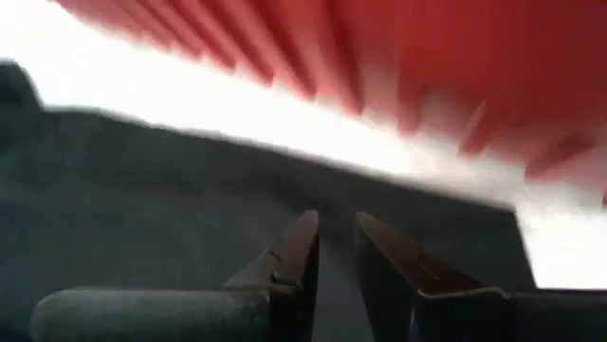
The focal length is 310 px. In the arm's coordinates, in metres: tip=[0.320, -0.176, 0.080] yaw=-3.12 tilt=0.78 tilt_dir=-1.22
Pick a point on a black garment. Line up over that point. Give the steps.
Black garment: at (142, 207)
Where the gripper would land: (362, 249)
Offset right in the image ≈ -0.152 m
Offset up in the image ≈ 0.033 m
Image right, in the arm's axes = (cos(yaw), sin(yaw)) = (cos(-3.12), sin(-3.12)) = (-1.000, -0.022)
Image up, in the arm's axes = (-sin(yaw), cos(yaw)) = (0.022, -1.000)
Move = offset right × image right + offset up × image up = -0.152 × (-1.000, -0.022) + 0.033 × (0.022, -1.000) = (0.153, -0.030) m
Target = tip + move = (0.320, -0.176) + (0.153, -0.030) = (0.473, -0.206) m
Distance to move = √(0.153² + (-0.030)²) = 0.156 m
Lined up before the move (within 0.02 m)? 0.156 ≥ 0.02, so no
